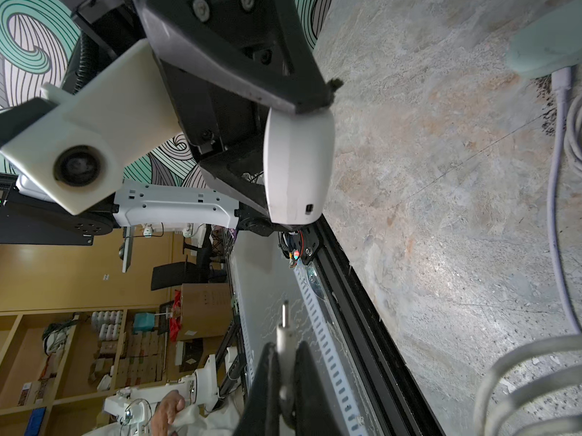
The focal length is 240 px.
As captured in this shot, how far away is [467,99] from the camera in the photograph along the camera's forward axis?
27.7 centimetres

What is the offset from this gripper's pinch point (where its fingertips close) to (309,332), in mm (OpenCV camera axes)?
(37, 151, 369)

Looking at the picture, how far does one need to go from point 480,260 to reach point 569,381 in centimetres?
9.7

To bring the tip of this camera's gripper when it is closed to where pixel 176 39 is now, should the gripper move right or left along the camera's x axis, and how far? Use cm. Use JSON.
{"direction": "left", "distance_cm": 4.2}

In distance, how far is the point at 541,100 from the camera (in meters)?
0.22

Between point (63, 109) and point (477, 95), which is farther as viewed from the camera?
point (477, 95)

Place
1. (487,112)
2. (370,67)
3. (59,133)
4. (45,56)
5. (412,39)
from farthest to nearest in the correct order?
(45,56) → (370,67) → (412,39) → (487,112) → (59,133)

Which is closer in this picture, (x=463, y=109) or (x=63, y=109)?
(x=63, y=109)

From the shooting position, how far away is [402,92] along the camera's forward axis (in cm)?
34.9

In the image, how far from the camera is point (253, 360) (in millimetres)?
676

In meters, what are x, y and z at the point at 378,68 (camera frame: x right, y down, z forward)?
(0.138, -0.222, 0.395)

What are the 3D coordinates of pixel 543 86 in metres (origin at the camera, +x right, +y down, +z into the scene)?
(0.223, -0.109, 0.224)

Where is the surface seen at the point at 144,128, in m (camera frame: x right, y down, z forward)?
(-0.082, -0.047, 0.133)

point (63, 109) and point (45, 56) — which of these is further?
point (45, 56)

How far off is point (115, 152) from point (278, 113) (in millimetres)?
95

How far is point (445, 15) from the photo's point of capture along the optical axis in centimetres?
30.9

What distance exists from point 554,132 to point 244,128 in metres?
0.26

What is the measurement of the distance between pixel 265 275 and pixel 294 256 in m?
0.18

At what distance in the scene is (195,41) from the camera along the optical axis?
0.294 feet

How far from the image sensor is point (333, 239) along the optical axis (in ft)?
1.48

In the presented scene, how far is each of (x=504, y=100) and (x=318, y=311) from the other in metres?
0.37

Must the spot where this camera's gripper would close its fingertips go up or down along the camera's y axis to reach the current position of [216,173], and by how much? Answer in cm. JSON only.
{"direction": "up", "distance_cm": 7.6}

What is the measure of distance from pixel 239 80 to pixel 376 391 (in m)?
0.38

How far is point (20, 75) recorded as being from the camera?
1.607 feet

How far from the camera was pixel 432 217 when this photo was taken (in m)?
0.30

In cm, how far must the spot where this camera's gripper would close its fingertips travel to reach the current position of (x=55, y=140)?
12.7

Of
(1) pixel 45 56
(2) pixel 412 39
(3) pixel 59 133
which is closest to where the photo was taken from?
(3) pixel 59 133
